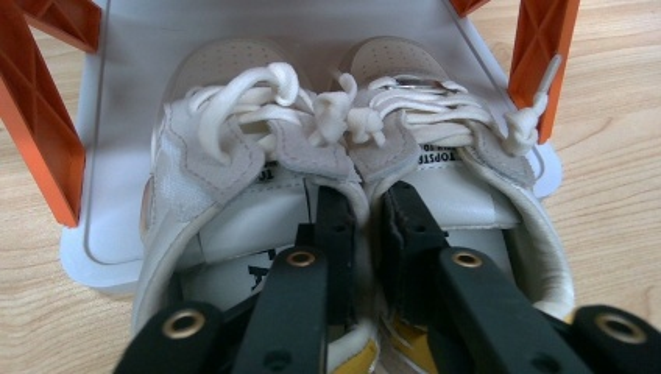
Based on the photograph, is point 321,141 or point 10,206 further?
point 10,206

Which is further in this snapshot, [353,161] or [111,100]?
[111,100]

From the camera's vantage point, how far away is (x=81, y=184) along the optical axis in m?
0.156

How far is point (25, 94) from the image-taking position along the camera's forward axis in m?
0.129

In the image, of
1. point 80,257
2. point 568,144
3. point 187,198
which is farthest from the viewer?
point 568,144

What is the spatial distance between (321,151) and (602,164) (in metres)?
0.192

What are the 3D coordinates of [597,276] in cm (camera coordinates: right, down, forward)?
(13.0, 4.3, 16.3)

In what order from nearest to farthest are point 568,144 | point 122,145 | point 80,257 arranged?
point 80,257 < point 122,145 < point 568,144

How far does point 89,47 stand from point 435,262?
216 mm

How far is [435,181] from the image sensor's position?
0.103m

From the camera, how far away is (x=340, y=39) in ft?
0.715

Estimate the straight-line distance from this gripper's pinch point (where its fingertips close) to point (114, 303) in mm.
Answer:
115

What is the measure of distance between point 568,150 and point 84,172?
260 millimetres

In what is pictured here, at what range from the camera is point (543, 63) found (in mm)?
171

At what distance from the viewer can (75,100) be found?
0.191m

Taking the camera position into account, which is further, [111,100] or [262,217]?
[111,100]

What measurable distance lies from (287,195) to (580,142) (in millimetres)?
197

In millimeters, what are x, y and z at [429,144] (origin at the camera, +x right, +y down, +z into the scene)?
(29, -13, 100)

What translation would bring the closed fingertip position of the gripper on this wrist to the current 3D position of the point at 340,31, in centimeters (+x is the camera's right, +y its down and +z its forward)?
(-0.3, -11.0, 10.8)

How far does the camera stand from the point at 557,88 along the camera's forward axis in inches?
6.69

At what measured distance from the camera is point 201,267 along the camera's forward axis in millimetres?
92

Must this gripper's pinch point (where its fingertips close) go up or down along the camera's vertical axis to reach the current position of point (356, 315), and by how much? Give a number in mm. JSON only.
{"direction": "down", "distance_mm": 24}

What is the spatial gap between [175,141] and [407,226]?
0.062m

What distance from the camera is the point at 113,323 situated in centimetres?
14.0

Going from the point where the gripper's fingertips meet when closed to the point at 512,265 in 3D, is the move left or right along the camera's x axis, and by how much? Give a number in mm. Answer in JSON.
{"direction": "right", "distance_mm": 50}

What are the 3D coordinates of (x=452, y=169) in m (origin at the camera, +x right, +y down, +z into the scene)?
(0.038, -0.006, 0.104)
